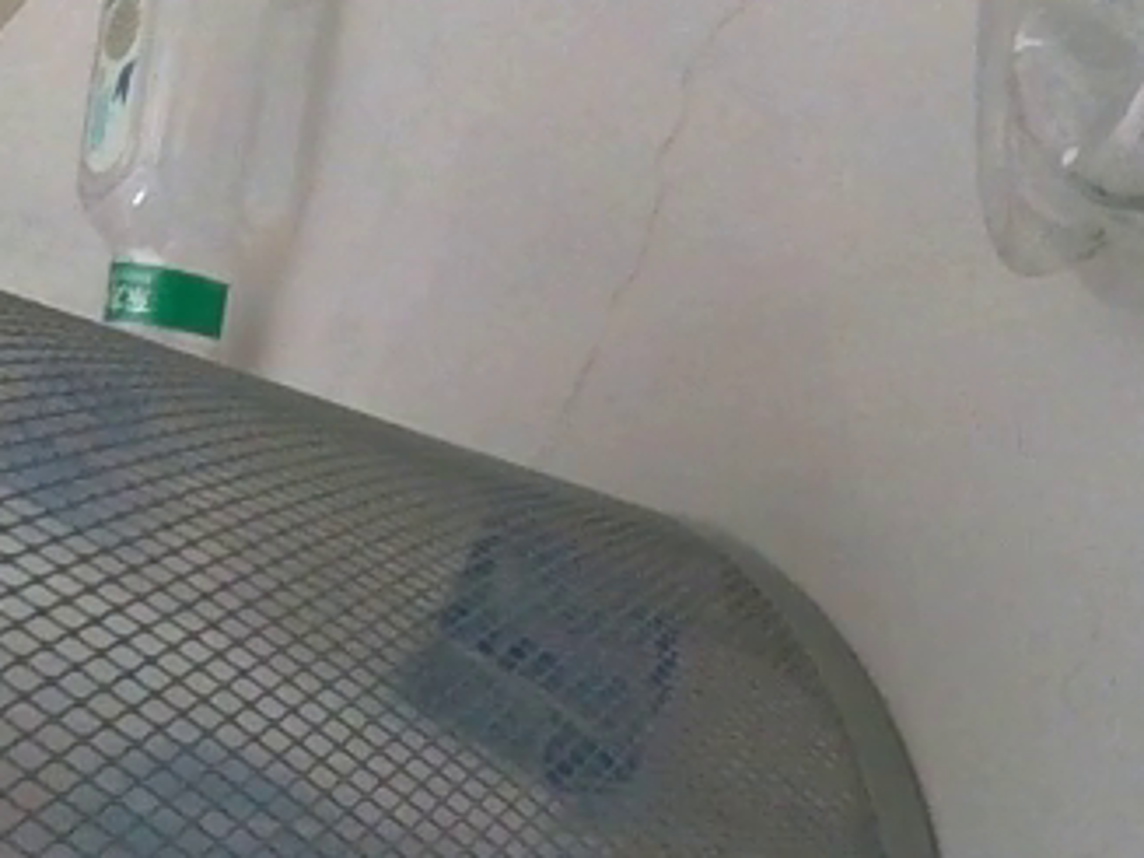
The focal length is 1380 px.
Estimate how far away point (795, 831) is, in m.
0.24
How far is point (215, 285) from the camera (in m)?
0.44
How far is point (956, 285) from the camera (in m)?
0.27
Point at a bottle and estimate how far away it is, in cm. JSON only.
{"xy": [215, 8], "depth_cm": 43.1}
